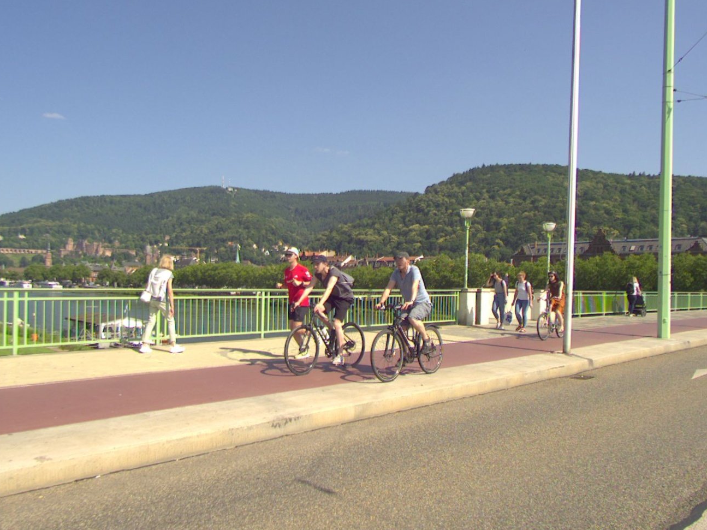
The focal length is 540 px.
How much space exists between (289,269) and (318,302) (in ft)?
5.59

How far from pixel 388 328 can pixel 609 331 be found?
11.3m

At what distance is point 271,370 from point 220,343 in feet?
9.52

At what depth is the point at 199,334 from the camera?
10.5 meters

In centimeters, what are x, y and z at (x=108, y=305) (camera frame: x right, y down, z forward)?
(-435, 70, 923)

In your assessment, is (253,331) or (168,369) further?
(253,331)

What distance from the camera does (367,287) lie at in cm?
1394

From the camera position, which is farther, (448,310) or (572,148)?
(448,310)

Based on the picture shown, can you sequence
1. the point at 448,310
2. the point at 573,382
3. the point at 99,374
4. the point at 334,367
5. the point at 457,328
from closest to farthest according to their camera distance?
the point at 99,374, the point at 334,367, the point at 573,382, the point at 457,328, the point at 448,310

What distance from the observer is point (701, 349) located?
47.6ft

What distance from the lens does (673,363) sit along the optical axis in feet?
38.2

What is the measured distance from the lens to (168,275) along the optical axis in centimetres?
912

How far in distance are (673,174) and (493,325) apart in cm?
614

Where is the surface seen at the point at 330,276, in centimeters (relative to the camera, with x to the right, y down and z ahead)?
(-36, 17, 820)

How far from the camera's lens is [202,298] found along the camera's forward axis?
1057 centimetres

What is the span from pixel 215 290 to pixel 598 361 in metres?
7.60

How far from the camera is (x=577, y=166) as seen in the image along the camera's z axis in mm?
11475

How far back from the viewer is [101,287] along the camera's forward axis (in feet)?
29.8

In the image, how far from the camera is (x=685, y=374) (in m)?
10.1

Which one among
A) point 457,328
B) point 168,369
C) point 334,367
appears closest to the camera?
point 168,369

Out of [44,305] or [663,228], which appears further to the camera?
[663,228]

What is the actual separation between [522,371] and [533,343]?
3922 millimetres

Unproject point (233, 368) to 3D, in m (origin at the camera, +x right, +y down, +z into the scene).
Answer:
(-1.80, 1.49, 7.93)
